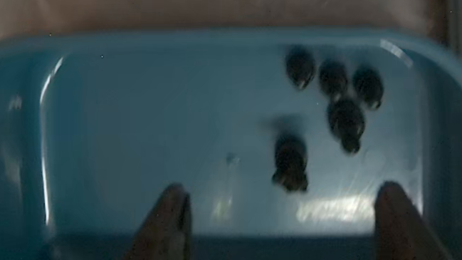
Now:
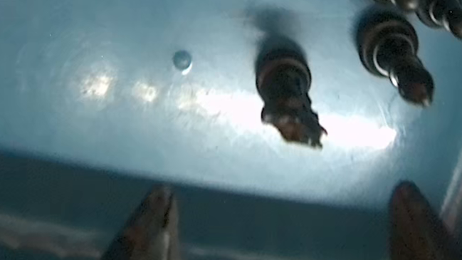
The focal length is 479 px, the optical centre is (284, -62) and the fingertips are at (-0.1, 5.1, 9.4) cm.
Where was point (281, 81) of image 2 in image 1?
[286, 157]
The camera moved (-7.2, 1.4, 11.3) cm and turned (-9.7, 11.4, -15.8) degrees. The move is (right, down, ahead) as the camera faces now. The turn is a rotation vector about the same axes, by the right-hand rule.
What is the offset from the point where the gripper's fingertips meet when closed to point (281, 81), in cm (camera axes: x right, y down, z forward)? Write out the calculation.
Same point in image 1: (286, 157)
Lens distortion: small
Corrected for the turn = (286, 157) rotated by (9.7, -11.4, 15.8) degrees = (146, 51)
Disparity in x = 146 - 281 = -135 px
Pixels from centre = 146 - 284 = -138 px
Depth = (focal length · move right - pixels from centre · move ahead) / disparity = (479 · (-7.2) - (-138) · 11.3) / (-135) = (-3448.8 - (-1559.4)) / (-135) = -1889.4 / (-135) = 14.0 cm
Right of the camera ≈ -0.1 cm
Down from the camera ≈ 3.9 cm
From the fingertips = (right, down, depth) - fingertips = (-0.1, 3.9, 14.0) - (-0.1, 5.1, 9.4) = (0.0, -1.2, 4.6) cm
Between the fingers? no
